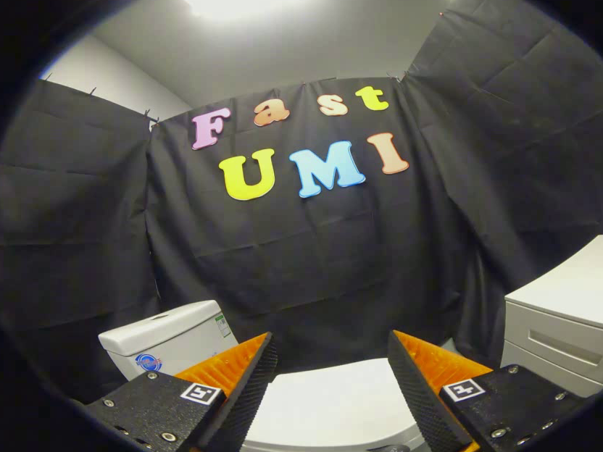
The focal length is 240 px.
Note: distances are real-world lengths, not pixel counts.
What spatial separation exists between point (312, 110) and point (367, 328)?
5.334 ft

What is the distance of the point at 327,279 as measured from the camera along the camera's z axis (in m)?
1.167

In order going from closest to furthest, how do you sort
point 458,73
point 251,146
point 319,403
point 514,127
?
1. point 319,403
2. point 514,127
3. point 458,73
4. point 251,146

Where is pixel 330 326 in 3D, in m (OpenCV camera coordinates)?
(0.136, 0.583, 1.100)

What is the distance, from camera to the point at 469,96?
0.800 meters

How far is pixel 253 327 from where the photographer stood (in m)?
1.103

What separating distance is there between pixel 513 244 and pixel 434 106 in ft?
3.428

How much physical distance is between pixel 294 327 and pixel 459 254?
3.239 feet

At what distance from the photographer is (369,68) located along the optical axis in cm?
219.0

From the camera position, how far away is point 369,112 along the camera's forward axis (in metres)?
1.450

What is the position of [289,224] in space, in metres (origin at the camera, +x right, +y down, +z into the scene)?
(-0.064, -0.007, 1.254)

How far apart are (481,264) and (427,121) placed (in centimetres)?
102.0

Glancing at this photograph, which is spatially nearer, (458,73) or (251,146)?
(458,73)

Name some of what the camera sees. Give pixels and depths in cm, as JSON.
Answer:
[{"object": "white toilet lid", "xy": [331, 408], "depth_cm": 37.3}, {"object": "white cistern", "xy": [169, 342], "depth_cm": 38.2}, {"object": "black cloth wall", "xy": [328, 271], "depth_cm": 117.9}]

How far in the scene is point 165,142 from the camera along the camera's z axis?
1340 mm

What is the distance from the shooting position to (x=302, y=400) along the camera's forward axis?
0.414 m

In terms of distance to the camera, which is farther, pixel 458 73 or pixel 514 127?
pixel 458 73

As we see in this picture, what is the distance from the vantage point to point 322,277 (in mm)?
1170
